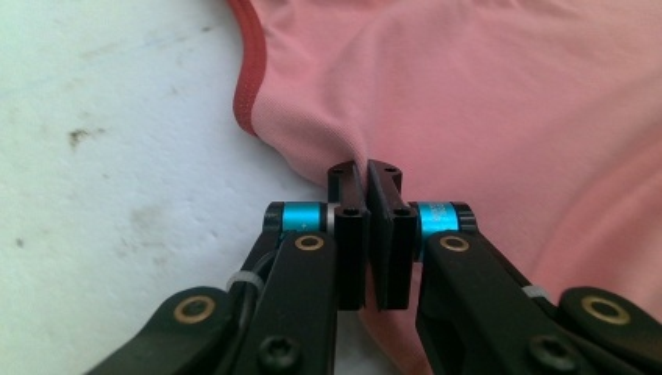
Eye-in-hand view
Where along the depth axis is the spot at pixel 345,225, counting from the camera? -> 8.0 centimetres
Quick one: depth of the spot at pixel 92,208? -> 11.8 centimetres
The spot at pixel 258,63 to the spot at pixel 345,225, how far? -> 9.0 centimetres
Camera distance of the spot at pixel 501,311? -> 5.5 centimetres
Distance of the spot at pixel 258,63 from camera < 6 centimetres? -> nope
Find out if the spot at pixel 220,22 is farther than 31 centimetres from the camera -> nope
Say the depth of the spot at pixel 225,24. -> 16.7 centimetres
